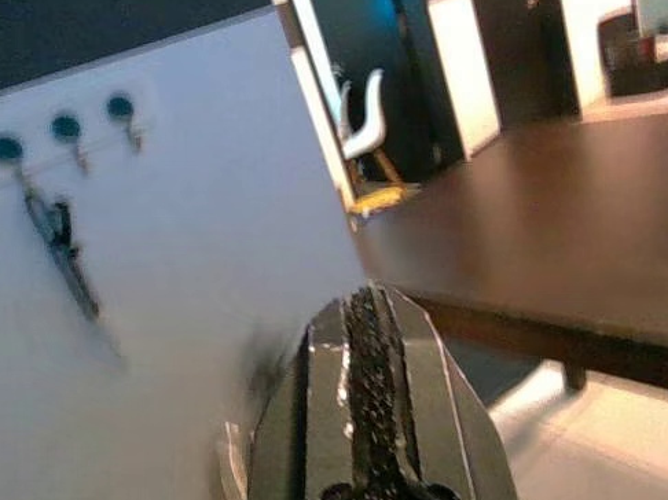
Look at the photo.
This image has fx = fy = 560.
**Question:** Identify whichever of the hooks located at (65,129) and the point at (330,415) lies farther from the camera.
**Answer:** The hooks located at (65,129), by depth.

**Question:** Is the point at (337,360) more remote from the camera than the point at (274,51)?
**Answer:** no

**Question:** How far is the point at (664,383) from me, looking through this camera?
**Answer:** The camera is 412 millimeters from the point at (664,383).

